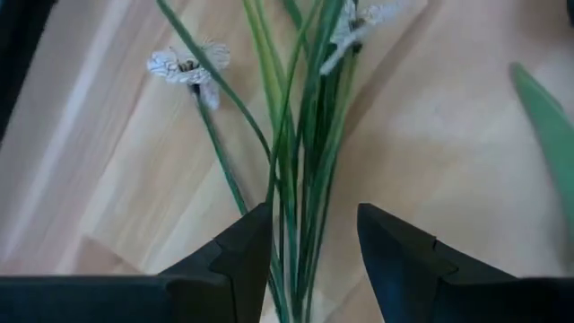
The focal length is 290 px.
How far back from the lens is the spot at pixel (374,58) (millimetres)? A rough figure will do. Answer in a sentence.
Answer: That's 115 millimetres.
Find the depth of the spot at pixel (508,23). Measure in millimetres. A rough figure will do. Tell me briefly.
Answer: Approximately 106 millimetres.
Depth to the spot at pixel (320,113), please. Measure in millimetres. A rough figure will do. Answer in a sentence.
Answer: I'd say 119 millimetres.
Find the depth of the spot at pixel (323,292). Measure in millimetres. A rough figure will do. Tell me briefly.
Answer: 139 millimetres from the camera.
For this image, determine the depth of the spot at pixel (229,210). Measure in millimetres. A rough figure will do. Tell me briefly.
Answer: About 136 millimetres from the camera.
